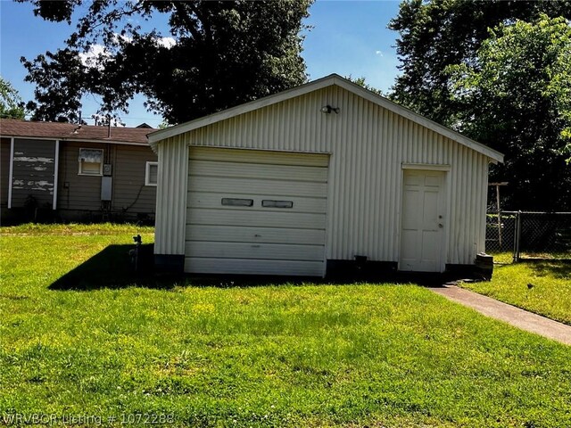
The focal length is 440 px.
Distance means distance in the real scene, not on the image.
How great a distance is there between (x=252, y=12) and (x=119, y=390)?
2007 centimetres

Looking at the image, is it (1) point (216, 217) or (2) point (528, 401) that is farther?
(1) point (216, 217)

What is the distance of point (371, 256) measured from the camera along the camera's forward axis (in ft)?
27.8

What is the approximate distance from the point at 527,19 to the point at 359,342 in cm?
2483

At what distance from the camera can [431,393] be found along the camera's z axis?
3416 millimetres

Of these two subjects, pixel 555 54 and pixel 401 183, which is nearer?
pixel 401 183

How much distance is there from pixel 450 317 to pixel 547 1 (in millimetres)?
24411

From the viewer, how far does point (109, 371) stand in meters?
3.56

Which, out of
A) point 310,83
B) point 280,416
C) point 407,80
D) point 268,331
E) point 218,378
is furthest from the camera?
point 407,80

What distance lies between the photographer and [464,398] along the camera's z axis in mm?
3373

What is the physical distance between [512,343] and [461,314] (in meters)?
1.14

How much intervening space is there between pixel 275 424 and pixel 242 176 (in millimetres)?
5939

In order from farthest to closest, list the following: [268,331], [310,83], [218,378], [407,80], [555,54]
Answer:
[407,80]
[555,54]
[310,83]
[268,331]
[218,378]

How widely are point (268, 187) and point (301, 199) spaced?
2.19ft

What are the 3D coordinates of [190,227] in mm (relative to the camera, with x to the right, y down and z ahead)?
(-1796, 261, 8227)

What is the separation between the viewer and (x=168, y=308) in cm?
557

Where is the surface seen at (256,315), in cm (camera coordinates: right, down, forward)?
(-36, 126, 540)

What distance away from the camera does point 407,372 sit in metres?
3.82

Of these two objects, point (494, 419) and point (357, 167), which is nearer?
point (494, 419)

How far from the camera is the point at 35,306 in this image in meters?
5.43

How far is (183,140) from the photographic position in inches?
315

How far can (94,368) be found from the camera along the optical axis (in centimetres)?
360

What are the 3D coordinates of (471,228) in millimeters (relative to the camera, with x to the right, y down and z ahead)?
(3736, 296, 8742)
